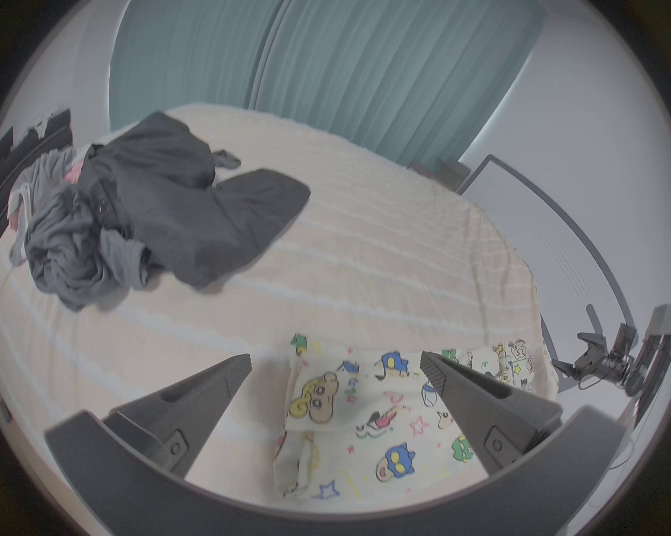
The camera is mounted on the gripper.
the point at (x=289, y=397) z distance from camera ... 13.6cm.
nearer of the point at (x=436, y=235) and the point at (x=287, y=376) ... The point at (x=287, y=376).
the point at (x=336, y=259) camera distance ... 28.4cm.
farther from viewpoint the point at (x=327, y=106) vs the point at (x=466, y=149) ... The point at (x=466, y=149).
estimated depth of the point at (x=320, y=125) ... 113.7cm.
